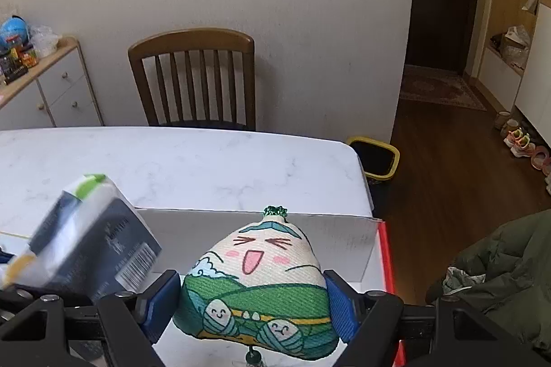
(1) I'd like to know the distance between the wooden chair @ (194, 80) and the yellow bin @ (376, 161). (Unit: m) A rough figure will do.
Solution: ~0.77 m
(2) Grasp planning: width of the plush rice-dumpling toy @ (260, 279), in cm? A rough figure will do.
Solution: I'd say 5 cm.
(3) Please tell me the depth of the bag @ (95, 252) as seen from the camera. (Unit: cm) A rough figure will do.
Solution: About 17 cm from the camera.
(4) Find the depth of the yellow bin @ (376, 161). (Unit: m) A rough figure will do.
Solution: Depth: 1.29 m.
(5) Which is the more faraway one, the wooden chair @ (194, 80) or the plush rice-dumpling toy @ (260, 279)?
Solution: That would be the wooden chair.
